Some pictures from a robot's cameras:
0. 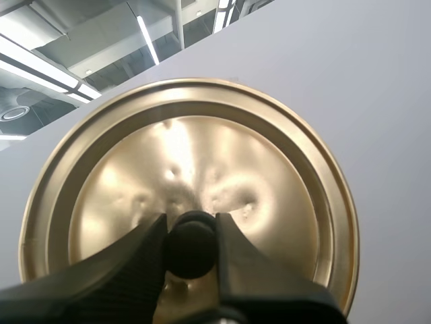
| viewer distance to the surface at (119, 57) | 68.8 inches. |
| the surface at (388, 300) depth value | 15.6 inches. |
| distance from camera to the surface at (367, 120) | 15.9 inches. |
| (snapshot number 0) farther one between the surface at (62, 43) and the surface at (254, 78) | The surface at (62, 43). |
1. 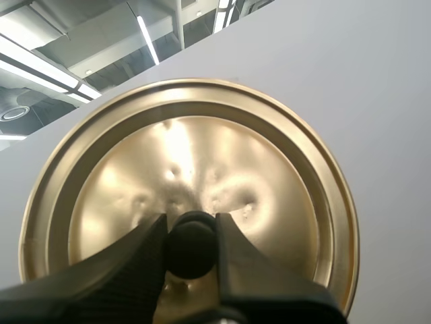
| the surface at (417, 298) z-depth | 15.7 inches. |
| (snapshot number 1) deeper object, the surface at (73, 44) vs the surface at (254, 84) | The surface at (73, 44). |
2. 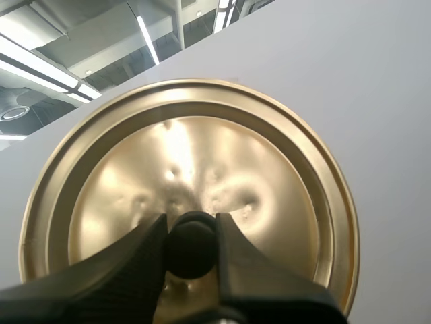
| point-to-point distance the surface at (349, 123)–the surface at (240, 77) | 7.3 inches. |
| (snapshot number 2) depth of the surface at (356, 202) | 15.2 inches. |
